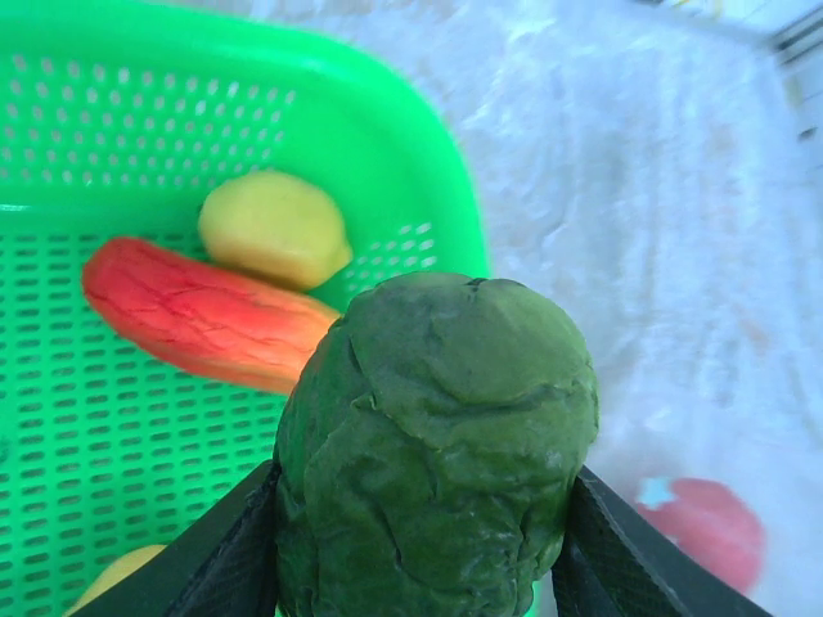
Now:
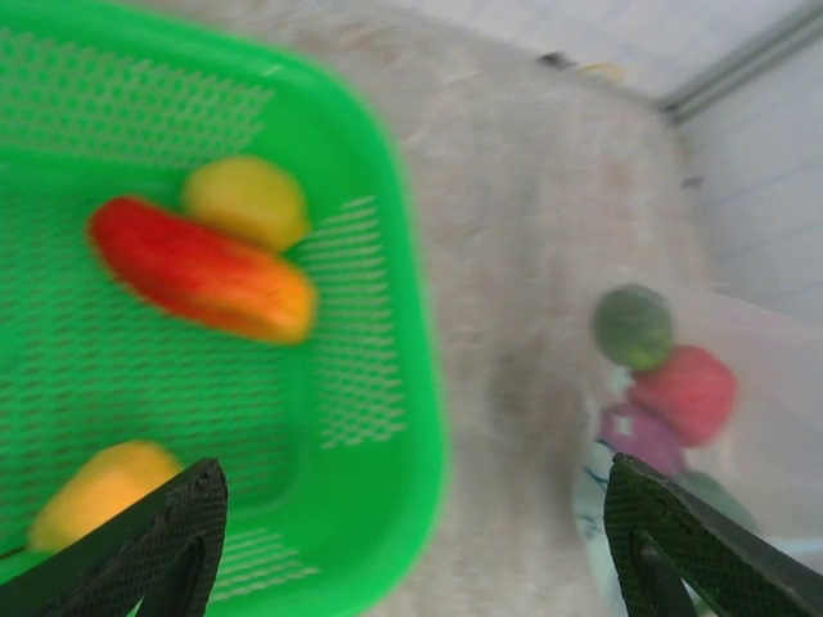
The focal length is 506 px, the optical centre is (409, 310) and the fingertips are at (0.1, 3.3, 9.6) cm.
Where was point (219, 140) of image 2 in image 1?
[237, 155]
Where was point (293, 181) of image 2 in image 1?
[328, 202]
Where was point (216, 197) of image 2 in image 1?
[235, 231]
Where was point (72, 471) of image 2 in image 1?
[84, 574]
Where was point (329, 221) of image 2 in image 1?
[372, 248]
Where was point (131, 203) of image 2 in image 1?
[133, 247]
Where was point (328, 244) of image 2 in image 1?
[370, 275]
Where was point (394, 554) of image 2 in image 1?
out of view
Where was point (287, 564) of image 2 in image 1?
out of view
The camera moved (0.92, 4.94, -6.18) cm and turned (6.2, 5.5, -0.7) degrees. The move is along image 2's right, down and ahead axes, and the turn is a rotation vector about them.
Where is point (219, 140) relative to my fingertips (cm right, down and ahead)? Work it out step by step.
Same point in image 1: (237, 155)
Lens distortion: small
Without the rotation = (237, 155) rotated by (-6.2, -5.5, 0.7) degrees = (188, 206)
Shift in y = 206 - 140 = 66 px
Pixels from centre = 206 - 310 = -104 px
Depth = (focal length * move down - pixels from centre * move ahead) / shift = (506 * 4.94 - (-104) * (-6.18)) / 66 = (2499.64 - 642.72) / 66 = 1856.92 / 66 = 28.1 cm
Right of the camera: about -10.7 cm
Down from the camera: about -9.6 cm
From the fingertips = (right, down, depth) - fingertips = (-10.7, -9.6, 28.1) - (0.1, 3.3, 9.6) = (-10.8, -12.9, 18.5) cm
Between the fingers? no
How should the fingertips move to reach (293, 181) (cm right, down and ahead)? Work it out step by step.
Same point in image 1: (328, 202)
Lens distortion: small
Without the rotation = (328, 202) rotated by (-6.2, -5.5, 0.7) degrees = (280, 255)
Shift in y = 255 - 181 = 74 px
Pixels from centre = 255 - 310 = -55 px
Depth = (focal length * move down - pixels from centre * move ahead) / shift = (506 * 4.94 - (-55) * (-6.18)) / 74 = (2499.64 - 339.9) / 74 = 2159.74 / 74 = 29.2 cm
Right of the camera = (x - centre x) * depth / focal length = (293 - 409) * 29.2 / 506 = -6.7 cm
Down from the camera = (y - centre y) * depth / focal length = (181 - 310) * 29.2 / 506 = -7.4 cm
From the fingertips = (right, down, depth) - fingertips = (-6.7, -7.4, 29.2) - (0.1, 3.3, 9.6) = (-6.8, -10.7, 19.6) cm
Between the fingers? no
